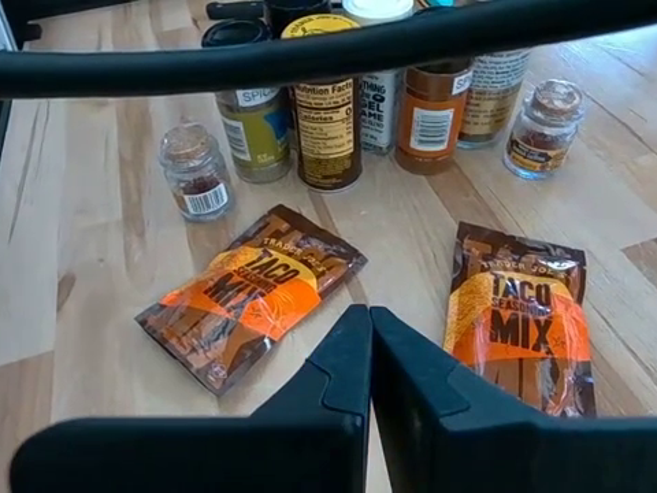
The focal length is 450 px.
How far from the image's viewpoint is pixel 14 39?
478 millimetres

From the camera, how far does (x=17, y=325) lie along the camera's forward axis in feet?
0.882

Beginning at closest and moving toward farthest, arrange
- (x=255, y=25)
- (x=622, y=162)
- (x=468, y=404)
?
(x=468, y=404)
(x=255, y=25)
(x=622, y=162)

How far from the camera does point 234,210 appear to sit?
1.051ft

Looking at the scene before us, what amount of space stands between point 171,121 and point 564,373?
35.4cm

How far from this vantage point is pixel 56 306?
0.908ft

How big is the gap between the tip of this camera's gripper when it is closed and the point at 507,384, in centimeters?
13.8

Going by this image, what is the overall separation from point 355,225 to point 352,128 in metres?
0.065

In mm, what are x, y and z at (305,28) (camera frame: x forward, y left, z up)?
(258, 13, 128)

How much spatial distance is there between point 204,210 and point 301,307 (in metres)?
0.103

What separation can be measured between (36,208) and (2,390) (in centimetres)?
14.5

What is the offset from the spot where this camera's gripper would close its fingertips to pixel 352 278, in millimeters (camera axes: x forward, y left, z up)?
(170, -5, -1)

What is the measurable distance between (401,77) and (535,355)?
0.190 m

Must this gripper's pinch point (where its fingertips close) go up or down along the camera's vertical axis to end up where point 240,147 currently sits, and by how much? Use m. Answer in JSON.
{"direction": "up", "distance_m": 0.088}

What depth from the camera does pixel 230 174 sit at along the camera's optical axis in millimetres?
343

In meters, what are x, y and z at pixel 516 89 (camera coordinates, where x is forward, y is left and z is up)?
(0.314, -0.134, 0.111)

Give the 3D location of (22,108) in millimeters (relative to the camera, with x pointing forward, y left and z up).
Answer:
(413, 288, 129)

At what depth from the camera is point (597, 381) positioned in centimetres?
23.2

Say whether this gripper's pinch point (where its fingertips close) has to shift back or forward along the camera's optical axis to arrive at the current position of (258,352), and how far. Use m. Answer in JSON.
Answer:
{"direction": "forward", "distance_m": 0.133}

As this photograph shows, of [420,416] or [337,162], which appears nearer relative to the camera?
[420,416]

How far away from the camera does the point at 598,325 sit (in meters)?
0.252

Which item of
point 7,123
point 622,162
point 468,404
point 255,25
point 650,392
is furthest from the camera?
point 7,123

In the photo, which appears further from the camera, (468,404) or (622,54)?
(622,54)

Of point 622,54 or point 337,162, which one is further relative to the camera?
point 622,54

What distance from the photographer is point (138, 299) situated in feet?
0.909

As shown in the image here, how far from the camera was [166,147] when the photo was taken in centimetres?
27.8

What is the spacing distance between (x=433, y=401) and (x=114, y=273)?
10.92 inches
